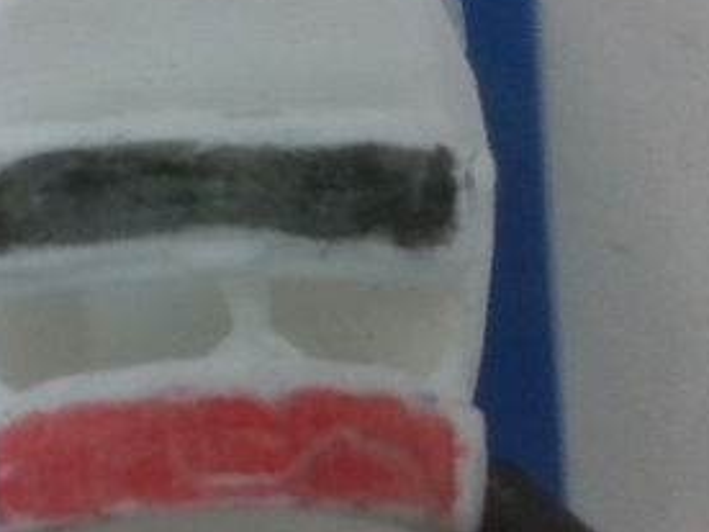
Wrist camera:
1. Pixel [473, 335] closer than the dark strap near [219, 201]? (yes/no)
no
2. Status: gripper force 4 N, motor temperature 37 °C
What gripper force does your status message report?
4 N
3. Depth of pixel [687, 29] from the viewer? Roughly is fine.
around 17 centimetres
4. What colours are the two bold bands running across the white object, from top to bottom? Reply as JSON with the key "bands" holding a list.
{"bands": ["black", "red"]}
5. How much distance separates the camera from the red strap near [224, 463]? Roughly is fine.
around 9 centimetres
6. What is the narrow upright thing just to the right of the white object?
It is a plain blue strip, though what it belongs to isn't clear.
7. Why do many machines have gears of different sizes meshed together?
Meshing gears of different sizes lets a machine trade turning speed for torque, or the other way round.
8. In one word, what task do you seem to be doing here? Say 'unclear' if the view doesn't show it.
Unclear
